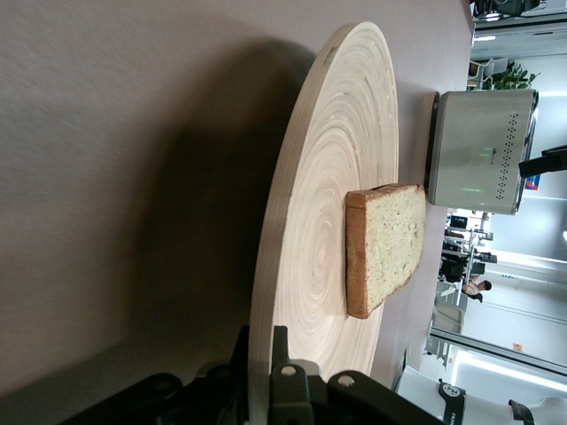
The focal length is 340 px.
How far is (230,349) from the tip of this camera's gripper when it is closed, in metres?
0.04

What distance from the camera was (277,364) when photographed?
12.6 cm

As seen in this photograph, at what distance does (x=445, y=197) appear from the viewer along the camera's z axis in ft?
2.38

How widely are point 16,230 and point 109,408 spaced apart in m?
0.06

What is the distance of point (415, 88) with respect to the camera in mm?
534

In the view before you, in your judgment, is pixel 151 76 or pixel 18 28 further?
pixel 151 76

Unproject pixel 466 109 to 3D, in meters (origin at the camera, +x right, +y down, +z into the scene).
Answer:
(0.352, -0.210, 0.666)

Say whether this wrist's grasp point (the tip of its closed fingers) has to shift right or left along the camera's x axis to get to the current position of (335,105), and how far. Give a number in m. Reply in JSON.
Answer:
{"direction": "right", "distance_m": 0.043}

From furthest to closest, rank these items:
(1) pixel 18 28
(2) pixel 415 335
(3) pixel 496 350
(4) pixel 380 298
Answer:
(3) pixel 496 350 → (2) pixel 415 335 → (4) pixel 380 298 → (1) pixel 18 28

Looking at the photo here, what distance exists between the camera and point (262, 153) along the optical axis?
0.20 m

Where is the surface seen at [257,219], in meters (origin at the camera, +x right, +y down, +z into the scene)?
(-0.017, 0.002, 0.206)

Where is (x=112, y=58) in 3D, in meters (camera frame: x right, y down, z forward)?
(-0.061, -0.055, 0.120)

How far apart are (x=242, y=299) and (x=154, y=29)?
0.14 metres

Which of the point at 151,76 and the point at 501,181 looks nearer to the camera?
the point at 151,76

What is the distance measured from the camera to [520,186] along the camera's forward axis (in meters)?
0.65

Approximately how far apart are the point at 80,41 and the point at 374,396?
0.473ft

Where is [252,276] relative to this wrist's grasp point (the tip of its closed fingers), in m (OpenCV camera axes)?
(-0.011, -0.026, 0.045)

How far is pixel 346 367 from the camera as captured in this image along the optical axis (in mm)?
321

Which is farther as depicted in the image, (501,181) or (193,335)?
(501,181)

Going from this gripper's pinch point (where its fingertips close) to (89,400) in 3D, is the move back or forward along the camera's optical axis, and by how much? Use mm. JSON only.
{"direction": "back", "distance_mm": 35}

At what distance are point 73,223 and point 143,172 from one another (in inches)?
1.28

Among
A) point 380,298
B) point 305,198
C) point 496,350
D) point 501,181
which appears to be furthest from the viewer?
point 496,350

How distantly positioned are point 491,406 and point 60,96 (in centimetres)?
92.6

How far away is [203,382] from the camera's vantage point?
4.51 inches

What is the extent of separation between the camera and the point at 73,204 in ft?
0.38

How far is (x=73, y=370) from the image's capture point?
0.404 ft

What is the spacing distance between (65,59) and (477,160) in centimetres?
72.1
